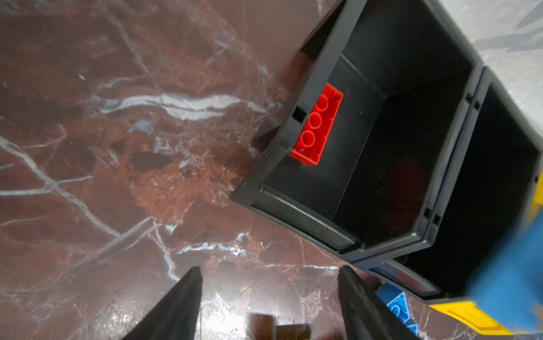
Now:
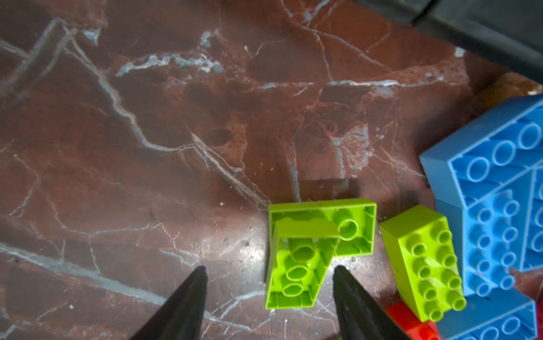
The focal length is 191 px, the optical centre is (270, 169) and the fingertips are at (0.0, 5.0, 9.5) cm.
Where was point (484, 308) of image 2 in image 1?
out of view
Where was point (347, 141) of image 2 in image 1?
[308, 300]
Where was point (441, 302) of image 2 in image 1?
out of view
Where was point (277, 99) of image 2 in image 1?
[273, 273]
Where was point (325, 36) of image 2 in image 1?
[305, 241]
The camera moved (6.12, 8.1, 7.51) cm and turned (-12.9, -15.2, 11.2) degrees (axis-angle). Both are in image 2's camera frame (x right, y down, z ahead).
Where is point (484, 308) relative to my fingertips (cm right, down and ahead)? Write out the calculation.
Match in image 1: out of view, so can't triangulate
Estimated depth: about 13.2 cm
Right of the camera: about 14.9 cm
Down from the camera: about 9.1 cm
Offset = (right, down, depth) - fingertips = (14.9, 9.1, 13.2) - (0.0, 5.0, 9.5) = (14.9, 4.1, 3.7) cm
Between the fingers? no
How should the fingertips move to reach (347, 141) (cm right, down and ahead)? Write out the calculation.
Match in image 1: (308, 300)
Lens distortion: small, but non-square pixels can throw off triangulation
Estimated depth: about 11.8 cm
Right of the camera = (x - centre x) * depth / focal length = (347 - 270) * 11.8 / 191 = 4.8 cm
Down from the camera = (y - centre y) * depth / focal length = (141 - 169) * 11.8 / 191 = -1.7 cm
Offset = (right, down, depth) - fingertips = (4.8, -1.7, 11.8) - (0.0, 5.0, 9.5) = (4.8, -6.7, 2.3) cm
Between the fingers? no
